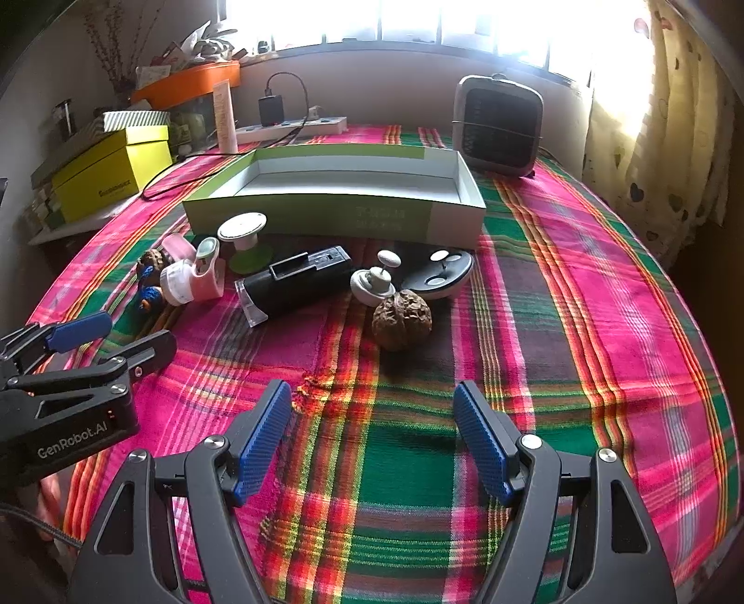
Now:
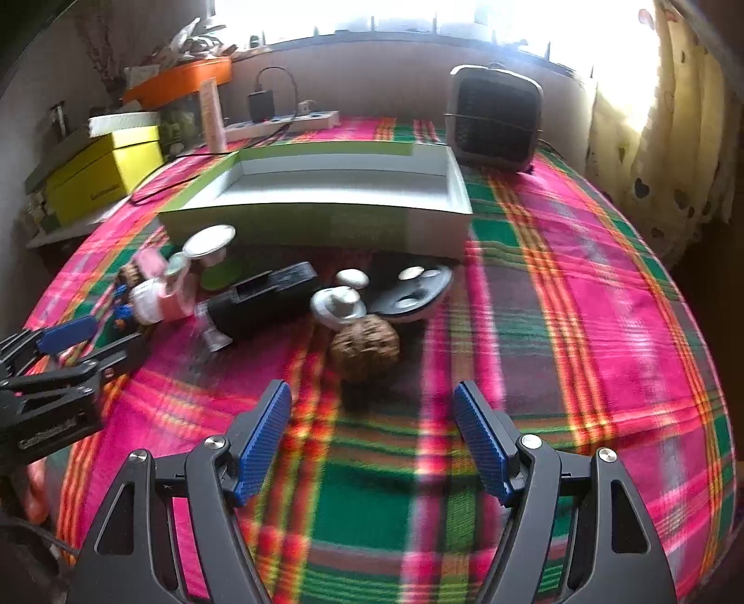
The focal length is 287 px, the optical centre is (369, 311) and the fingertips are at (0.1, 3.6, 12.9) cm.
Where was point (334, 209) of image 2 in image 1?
[359, 201]
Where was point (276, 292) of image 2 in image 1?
[314, 271]
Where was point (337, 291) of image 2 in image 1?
[372, 270]
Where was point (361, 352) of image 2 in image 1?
[403, 320]
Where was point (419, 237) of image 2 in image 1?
[438, 228]
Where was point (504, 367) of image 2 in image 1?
[521, 340]
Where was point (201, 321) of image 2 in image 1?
[235, 300]
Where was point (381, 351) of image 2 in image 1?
[421, 318]
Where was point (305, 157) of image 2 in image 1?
[320, 158]
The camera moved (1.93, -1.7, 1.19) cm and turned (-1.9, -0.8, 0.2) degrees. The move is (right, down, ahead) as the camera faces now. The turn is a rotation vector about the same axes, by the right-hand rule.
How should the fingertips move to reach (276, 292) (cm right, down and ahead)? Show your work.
In image 1: (314, 271)
Lens distortion: small
With the camera's turn undone = (314, 271) rotated by (1.9, 0.8, -0.2) degrees = (318, 262)
Disparity in x = 318 − 276 = 42 px
Pixels from centre = 318 − 369 = -51 px
Depth = (focal length × move right − pixels from centre × move ahead) ÷ disparity = (287 × 1.93 − (-51) × 1.19) ÷ 42 = (553.91 − (-60.69)) ÷ 42 = 614.6 ÷ 42 = 14.6 cm
Right of the camera ≈ -5.0 cm
Down from the camera ≈ -1.0 cm
From the fingertips = (right, down, depth) − fingertips = (-5.0, -1.0, 14.6) − (0.1, 3.6, 12.9) = (-5.1, -4.6, 1.7) cm
Between the fingers? no
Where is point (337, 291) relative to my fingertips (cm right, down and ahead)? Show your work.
In image 1: (372, 270)
Lens distortion: small
With the camera's turn undone = (372, 270) rotated by (1.9, 0.8, -0.2) degrees = (376, 260)
Disparity in x = 376 − 337 = 39 px
Pixels from centre = 376 − 369 = 7 px
Depth = (focal length × move right − pixels from centre × move ahead) ÷ disparity = (287 × 1.93 − 7 × 1.19) ÷ 39 = (553.91 − 8.33) ÷ 39 = 545.58 ÷ 39 = 14.0 cm
Right of the camera = (x − centre x) × depth ÷ focal length = (337 − 369) × 14.0 ÷ 287 = -1.6 cm
Down from the camera = (y − centre y) × depth ÷ focal length = (291 − 311) × 14.0 ÷ 287 = -1.0 cm
From the fingertips = (right, down, depth) − fingertips = (-1.6, -1.0, 14.0) − (0.1, 3.6, 12.9) = (-1.7, -4.6, 1.1) cm
Between the fingers? no
